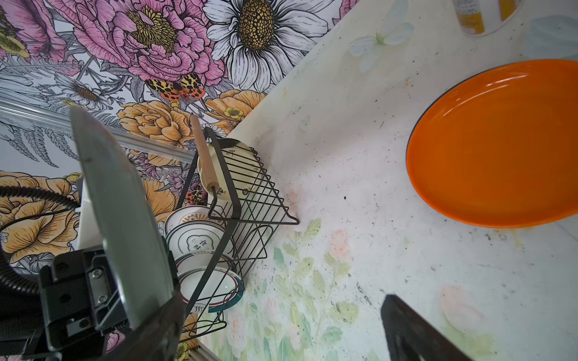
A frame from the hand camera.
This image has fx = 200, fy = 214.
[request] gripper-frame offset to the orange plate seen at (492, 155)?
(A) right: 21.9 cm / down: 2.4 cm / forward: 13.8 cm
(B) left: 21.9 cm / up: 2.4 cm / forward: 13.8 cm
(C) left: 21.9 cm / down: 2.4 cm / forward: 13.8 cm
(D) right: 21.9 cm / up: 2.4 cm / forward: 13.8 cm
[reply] (D) right: 21.9 cm / up: 2.4 cm / forward: 13.8 cm
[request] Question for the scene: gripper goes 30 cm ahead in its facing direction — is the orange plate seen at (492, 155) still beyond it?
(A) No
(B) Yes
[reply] (A) No
